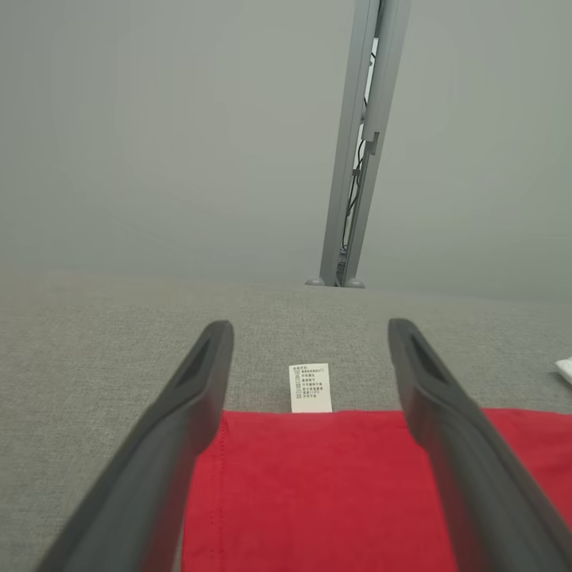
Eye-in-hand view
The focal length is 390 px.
Identify whichever of the label @ (311, 387) and the post @ (357, 159) lies farther from the camera.
Answer: The post.
Quick check: the label @ (311, 387) wider than 6 centimetres? Yes or no?
Answer: No.
